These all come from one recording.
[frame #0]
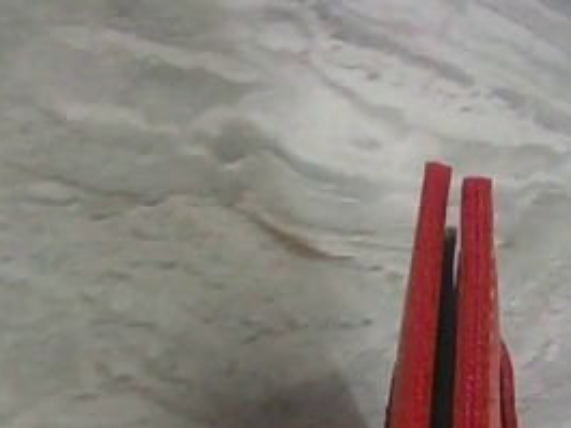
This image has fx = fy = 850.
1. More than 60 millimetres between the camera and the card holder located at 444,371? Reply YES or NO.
YES
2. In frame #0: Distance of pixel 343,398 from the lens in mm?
164 millimetres
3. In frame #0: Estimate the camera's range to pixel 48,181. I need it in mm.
123 millimetres
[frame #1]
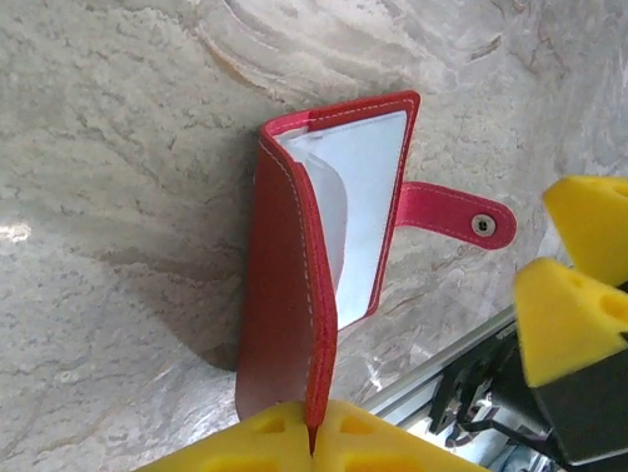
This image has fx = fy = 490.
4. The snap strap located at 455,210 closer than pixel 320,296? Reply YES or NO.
NO
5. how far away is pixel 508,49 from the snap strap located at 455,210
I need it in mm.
89 millimetres
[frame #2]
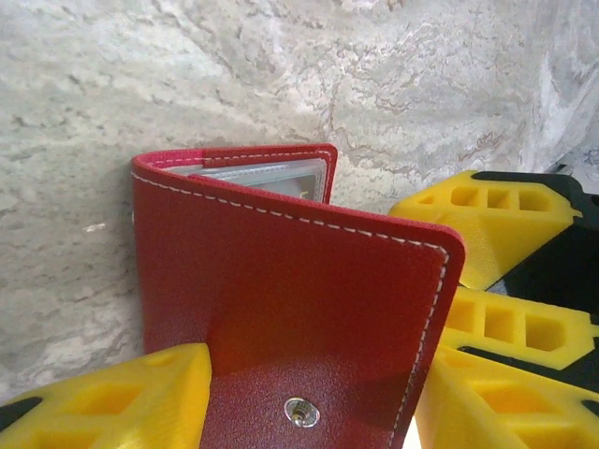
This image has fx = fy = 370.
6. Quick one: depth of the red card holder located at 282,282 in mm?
77 millimetres
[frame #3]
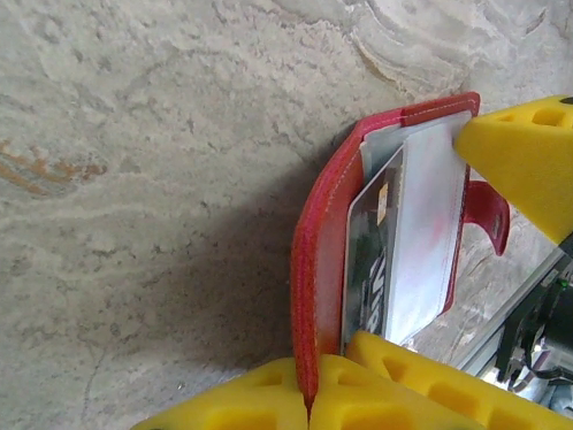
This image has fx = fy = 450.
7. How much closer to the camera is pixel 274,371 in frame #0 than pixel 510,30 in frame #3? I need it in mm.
42 millimetres
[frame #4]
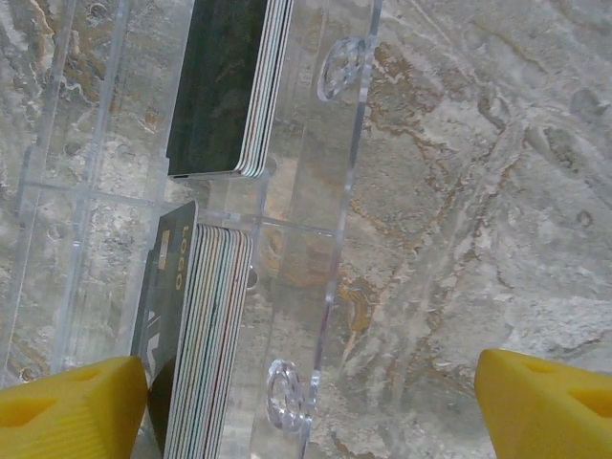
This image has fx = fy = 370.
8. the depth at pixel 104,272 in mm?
167 millimetres
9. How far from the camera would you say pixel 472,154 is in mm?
227 millimetres
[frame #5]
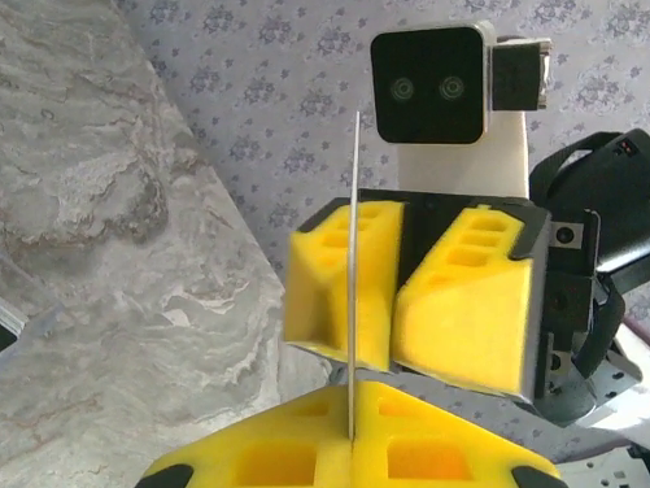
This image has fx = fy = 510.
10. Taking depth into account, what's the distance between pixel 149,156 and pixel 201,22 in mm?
270 millimetres
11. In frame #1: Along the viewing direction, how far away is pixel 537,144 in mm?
312 millimetres
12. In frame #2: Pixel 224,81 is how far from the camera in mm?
104 millimetres
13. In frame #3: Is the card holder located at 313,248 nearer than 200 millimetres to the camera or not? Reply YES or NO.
YES
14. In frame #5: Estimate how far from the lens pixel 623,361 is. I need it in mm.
292 millimetres
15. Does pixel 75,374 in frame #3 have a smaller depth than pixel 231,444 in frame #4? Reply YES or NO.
YES
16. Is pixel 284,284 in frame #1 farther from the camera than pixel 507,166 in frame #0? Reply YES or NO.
NO
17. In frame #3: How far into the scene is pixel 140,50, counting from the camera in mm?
80 millimetres
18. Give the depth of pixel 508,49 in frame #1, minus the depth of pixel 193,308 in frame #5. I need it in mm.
-324 millimetres
